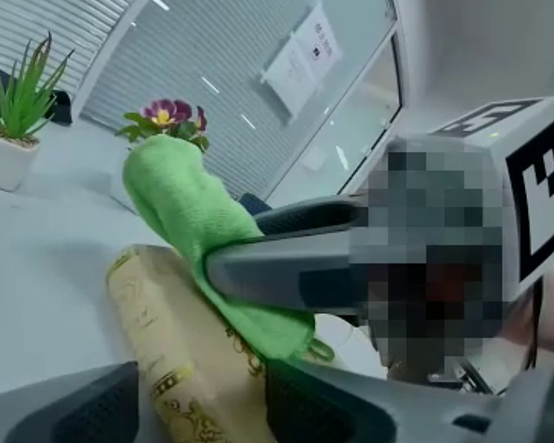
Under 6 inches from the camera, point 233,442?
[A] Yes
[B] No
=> A
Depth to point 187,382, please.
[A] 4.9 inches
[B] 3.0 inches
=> B
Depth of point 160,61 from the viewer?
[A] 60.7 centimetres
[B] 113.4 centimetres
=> A
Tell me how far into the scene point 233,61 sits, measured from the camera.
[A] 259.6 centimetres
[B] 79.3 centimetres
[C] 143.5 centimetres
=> B
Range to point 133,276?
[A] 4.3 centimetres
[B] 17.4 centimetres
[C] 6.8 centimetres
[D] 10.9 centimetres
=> D
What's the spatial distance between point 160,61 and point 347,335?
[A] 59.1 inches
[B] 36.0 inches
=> B
